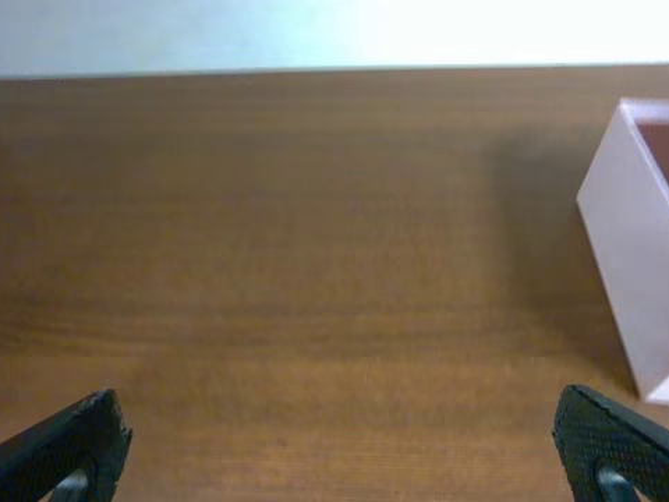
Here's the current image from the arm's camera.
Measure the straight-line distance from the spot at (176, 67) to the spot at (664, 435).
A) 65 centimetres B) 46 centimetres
A
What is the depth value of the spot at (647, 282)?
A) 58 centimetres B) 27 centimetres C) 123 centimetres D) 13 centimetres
B
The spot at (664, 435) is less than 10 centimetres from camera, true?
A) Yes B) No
A
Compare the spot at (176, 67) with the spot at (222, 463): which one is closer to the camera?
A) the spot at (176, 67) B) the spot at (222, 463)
B
